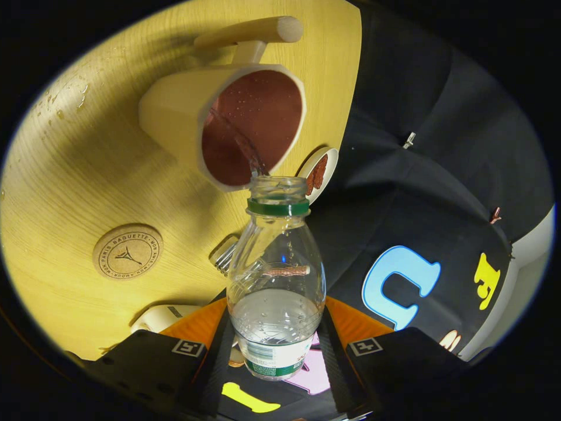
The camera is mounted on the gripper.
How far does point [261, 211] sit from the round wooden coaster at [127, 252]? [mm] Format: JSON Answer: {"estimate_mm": 181}
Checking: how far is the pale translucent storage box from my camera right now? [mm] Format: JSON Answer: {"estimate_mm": null}
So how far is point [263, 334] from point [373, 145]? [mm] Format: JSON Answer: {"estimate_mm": 961}
